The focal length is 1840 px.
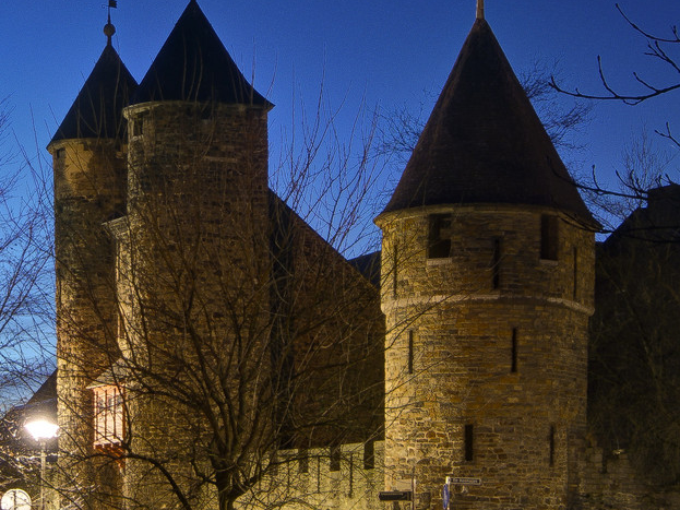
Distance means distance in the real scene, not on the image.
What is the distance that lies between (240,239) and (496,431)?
752cm

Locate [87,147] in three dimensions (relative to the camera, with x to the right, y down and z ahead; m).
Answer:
(-6.81, -2.90, 49.52)

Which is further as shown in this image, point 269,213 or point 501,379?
point 269,213

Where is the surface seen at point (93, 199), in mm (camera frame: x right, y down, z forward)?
(-6606, -1495, 49114)

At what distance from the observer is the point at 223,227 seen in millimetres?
42175

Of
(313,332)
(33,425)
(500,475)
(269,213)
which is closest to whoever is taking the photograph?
(313,332)

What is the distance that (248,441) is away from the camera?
1642 centimetres

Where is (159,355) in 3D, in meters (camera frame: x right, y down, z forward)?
(-1.88, 1.05, 19.23)

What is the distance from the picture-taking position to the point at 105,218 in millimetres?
48916

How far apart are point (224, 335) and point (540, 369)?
18.4 m

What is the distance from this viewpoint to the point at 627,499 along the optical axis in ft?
123

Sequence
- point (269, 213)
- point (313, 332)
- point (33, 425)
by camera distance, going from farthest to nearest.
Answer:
1. point (269, 213)
2. point (33, 425)
3. point (313, 332)

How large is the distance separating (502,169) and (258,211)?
8648 millimetres

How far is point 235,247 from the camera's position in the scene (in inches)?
1424

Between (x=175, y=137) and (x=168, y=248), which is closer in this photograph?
(x=168, y=248)

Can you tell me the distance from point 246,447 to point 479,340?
19858 millimetres

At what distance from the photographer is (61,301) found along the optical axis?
46445 millimetres

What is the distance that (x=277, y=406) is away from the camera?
17245 millimetres

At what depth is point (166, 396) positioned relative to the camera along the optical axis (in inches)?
689

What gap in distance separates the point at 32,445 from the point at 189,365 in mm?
16244

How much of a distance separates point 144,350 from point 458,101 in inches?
680

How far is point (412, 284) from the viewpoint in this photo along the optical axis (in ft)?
119

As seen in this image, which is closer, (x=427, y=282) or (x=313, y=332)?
(x=313, y=332)
